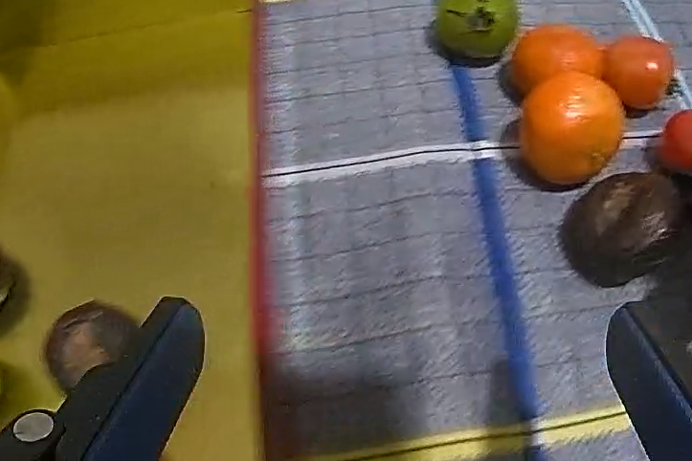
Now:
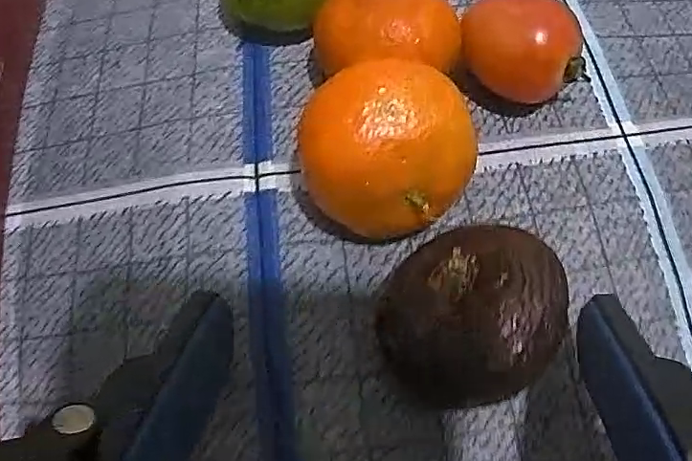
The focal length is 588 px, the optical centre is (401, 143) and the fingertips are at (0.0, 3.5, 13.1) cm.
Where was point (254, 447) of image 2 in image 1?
[493, 315]
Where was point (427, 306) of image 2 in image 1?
[607, 213]
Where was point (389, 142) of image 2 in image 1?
[583, 119]
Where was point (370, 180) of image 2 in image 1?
[571, 141]
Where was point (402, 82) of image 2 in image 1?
[589, 85]
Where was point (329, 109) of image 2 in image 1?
[543, 101]
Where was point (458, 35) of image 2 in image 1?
[602, 64]
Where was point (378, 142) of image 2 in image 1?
[577, 119]
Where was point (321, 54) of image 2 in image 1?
[516, 72]
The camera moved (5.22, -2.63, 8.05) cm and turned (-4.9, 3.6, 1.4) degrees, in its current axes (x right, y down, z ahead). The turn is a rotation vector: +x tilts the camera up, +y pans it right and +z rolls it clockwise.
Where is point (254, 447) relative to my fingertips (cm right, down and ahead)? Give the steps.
Same point in image 1: (493, 315)
Lens distortion: too large to triangulate
Depth ≈ 11.3 cm
Right of the camera ≈ -3.2 cm
Down from the camera ≈ 6.6 cm
Offset = (right, down, depth) − fingertips = (-3.2, 6.6, 11.3) − (0.0, 3.5, 13.1) = (-3.2, 3.1, -1.8) cm
If I closed now, would that point be between the fingertips? no
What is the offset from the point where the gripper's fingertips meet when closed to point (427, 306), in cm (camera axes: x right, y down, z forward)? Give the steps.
Same point in image 1: (607, 213)
Lens distortion: small
Without the rotation = (607, 213) rotated by (4.9, -3.6, -1.4) degrees = (566, 157)
Parallax in y = 157 − 306 = -149 px
Pixels from centre = 157 − 143 = 14 px
Depth = (focal length × move down − pixels from centre × move ahead) / parallax = (588 × (-2.63) − 14 × 8.05) / (-149) = (-1546.44 − 112.7) / (-149) = -1659.14 / (-149) = 11.1 cm
Right of the camera = (x − centre x) × depth / focal length = (427 − 401) × 11.1 / 588 = 0.5 cm
Down from the camera = (y − centre y) × depth / focal length = (306 − 143) × 11.1 / 588 = 3.1 cm
Offset = (right, down, depth) − fingertips = (0.5, 3.1, 11.1) − (0.0, 3.5, 13.1) = (0.5, -0.4, -2.0) cm
If I closed now, would that point be between the fingertips? yes
